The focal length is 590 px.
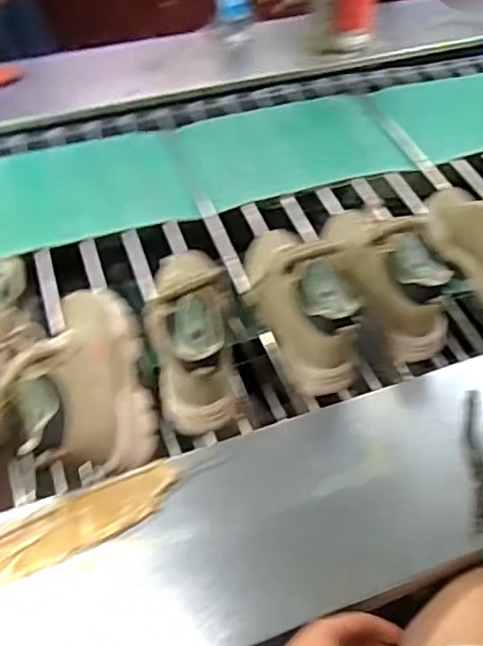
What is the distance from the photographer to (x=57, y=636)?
565 millimetres

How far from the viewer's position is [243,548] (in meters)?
0.608

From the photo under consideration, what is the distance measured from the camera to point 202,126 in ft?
4.309

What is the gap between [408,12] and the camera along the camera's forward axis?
164.7 cm

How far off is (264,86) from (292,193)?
41.6 centimetres

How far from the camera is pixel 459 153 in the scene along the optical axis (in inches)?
49.38

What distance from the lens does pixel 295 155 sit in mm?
1219

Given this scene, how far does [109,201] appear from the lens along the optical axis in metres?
1.189

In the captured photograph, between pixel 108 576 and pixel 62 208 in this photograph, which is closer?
pixel 108 576

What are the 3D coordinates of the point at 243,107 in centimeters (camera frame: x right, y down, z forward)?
(1.1, -45.9, 139.0)

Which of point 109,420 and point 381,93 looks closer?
point 109,420

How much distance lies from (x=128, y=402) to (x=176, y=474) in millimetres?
124

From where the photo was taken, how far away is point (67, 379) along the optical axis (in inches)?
28.82

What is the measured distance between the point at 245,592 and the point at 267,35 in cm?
137.0

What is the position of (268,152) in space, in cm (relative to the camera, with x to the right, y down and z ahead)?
(5.8, -32.7, 123.0)

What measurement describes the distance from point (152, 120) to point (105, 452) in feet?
2.794

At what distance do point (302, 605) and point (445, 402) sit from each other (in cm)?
32.3

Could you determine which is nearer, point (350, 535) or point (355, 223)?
point (350, 535)

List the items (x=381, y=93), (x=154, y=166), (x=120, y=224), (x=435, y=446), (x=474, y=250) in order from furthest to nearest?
(x=381, y=93), (x=154, y=166), (x=120, y=224), (x=474, y=250), (x=435, y=446)

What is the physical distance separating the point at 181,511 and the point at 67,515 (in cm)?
12.5

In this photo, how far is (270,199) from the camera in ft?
3.752

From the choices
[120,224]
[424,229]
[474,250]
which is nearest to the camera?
[474,250]

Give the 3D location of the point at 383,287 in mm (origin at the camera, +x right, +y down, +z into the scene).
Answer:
(192, -46, 804)
